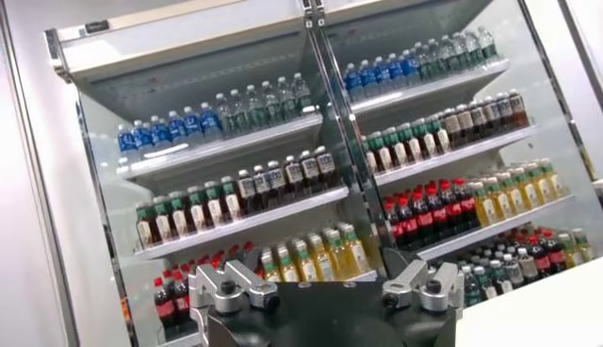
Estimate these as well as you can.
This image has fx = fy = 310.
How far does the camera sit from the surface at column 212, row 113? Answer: Approx. 1.32 metres
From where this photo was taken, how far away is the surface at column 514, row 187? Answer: Approx. 1.39 metres
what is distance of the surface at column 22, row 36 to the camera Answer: Approx. 1.85 metres
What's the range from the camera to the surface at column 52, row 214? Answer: Approx. 1.74 metres
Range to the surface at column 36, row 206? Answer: Approx. 1.68 metres
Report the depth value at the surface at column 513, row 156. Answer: Approx. 1.66 metres
